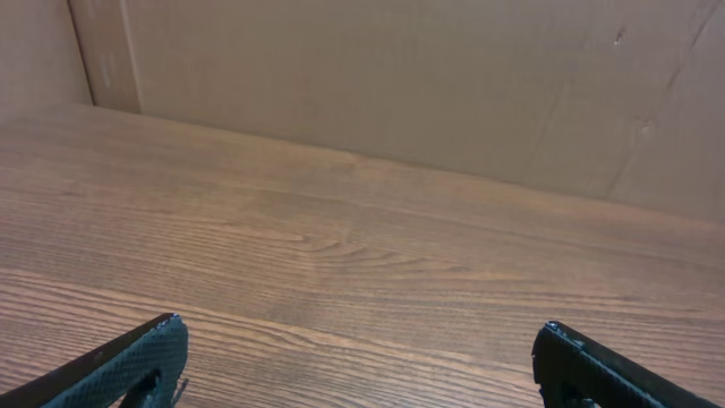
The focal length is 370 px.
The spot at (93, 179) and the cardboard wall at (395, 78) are 43 cm apart.
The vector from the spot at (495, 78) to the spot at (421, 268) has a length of 33 cm.
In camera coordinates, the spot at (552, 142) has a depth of 58 cm.
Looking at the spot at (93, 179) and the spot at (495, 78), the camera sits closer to the spot at (93, 179).
